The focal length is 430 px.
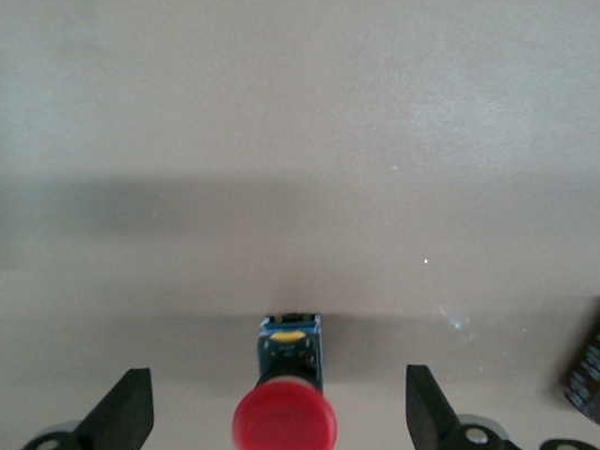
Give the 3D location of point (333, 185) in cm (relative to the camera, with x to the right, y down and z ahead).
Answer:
(1.7, -2.0, 21.6)

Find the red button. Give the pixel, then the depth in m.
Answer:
(284, 427), 0.165 m

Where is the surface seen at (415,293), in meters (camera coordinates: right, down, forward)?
(0.061, 0.036, 0.226)

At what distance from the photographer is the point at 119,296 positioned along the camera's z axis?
230 mm

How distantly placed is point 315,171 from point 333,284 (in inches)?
2.35

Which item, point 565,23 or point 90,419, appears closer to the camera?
point 90,419

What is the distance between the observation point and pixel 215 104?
21.0cm

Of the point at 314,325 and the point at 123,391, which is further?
the point at 314,325

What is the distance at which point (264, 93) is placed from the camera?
20.9cm

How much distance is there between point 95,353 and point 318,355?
0.407ft

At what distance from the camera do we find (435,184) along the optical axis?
21.5 cm

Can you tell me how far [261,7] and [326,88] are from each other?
0.049 meters

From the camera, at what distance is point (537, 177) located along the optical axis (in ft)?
0.698

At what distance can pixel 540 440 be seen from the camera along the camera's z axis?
24.1 cm

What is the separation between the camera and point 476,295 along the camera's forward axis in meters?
0.225

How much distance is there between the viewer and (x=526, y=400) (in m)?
0.236

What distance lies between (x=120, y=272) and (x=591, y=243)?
0.246 meters
